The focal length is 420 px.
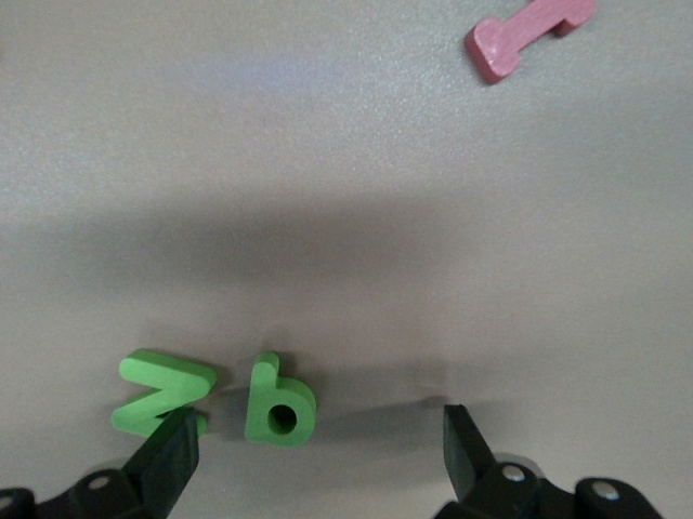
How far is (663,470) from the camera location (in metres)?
0.156

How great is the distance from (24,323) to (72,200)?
5.0cm

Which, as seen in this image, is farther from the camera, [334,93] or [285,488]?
[285,488]

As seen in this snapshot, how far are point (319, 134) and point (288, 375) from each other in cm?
8.4

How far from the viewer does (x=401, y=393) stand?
15.0cm

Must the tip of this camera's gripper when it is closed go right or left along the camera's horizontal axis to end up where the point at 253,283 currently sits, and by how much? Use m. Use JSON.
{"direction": "left", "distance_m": 0.021}

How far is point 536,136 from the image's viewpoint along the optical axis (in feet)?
0.422

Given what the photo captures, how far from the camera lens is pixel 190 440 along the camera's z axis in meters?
0.142

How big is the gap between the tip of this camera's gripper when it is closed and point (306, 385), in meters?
0.021

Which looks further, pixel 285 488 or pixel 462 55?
pixel 285 488

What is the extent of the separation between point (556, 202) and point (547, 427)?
82 millimetres

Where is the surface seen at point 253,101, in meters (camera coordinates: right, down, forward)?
(-0.029, -0.049, 0.128)

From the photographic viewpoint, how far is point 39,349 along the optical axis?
149 millimetres

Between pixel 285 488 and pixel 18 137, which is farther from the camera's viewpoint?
pixel 285 488

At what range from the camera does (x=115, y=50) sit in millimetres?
125

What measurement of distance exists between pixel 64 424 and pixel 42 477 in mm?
26

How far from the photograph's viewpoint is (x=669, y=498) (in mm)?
159

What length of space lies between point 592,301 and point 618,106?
0.205 feet

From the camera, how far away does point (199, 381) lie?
0.464 feet

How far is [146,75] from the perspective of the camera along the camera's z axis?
0.416ft

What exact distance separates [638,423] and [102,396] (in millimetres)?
197

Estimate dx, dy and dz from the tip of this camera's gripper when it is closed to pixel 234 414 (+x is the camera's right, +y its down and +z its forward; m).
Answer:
(-0.031, -0.003, -0.010)

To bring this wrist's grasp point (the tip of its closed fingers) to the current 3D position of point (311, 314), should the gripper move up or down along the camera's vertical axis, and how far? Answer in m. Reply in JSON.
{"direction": "up", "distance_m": 0.042}

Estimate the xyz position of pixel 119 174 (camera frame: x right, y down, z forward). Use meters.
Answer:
(-0.074, -0.028, 0.134)

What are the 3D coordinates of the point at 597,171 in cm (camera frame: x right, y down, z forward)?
(7.8, -2.8, 13.1)
